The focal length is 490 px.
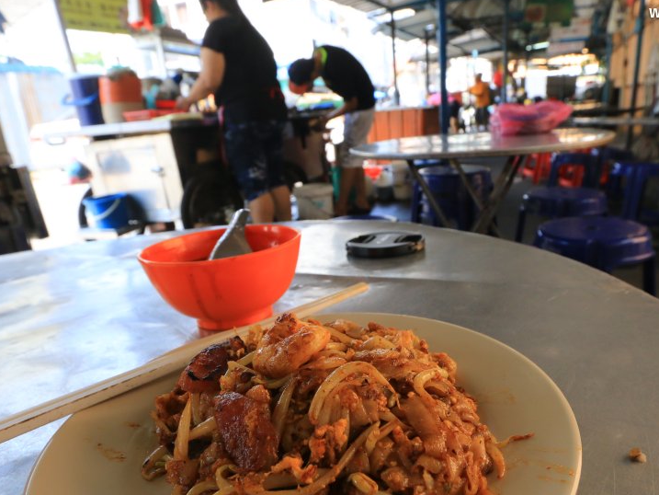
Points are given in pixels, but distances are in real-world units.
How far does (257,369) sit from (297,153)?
668 centimetres

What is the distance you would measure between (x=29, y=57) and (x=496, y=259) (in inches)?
426

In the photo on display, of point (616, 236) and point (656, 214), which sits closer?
point (616, 236)

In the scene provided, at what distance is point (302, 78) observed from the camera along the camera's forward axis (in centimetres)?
590

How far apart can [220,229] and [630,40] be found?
51.0 ft

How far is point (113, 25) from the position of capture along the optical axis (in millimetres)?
6024

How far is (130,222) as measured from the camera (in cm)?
556

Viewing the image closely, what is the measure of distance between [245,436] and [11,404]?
65cm

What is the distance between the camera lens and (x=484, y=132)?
5108 mm

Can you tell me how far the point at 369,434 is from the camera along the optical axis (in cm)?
55

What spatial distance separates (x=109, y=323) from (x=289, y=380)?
83cm

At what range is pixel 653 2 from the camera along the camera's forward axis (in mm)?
9023

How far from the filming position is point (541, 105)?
3.83 meters

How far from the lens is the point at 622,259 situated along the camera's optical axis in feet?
7.85

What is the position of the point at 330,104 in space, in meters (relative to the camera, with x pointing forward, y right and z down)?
(9.34, 0.05, -2.61)

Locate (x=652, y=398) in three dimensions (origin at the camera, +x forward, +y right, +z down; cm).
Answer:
(72, 51, 24)

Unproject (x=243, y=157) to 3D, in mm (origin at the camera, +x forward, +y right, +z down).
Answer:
(4435, -744, -770)

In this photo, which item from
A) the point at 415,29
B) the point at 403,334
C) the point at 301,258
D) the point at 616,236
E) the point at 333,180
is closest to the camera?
the point at 403,334

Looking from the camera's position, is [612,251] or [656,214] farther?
[656,214]

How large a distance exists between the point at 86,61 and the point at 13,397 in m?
9.39

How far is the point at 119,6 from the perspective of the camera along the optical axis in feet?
20.1

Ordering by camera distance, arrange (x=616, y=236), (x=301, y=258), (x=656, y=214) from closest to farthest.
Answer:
(x=301, y=258)
(x=616, y=236)
(x=656, y=214)
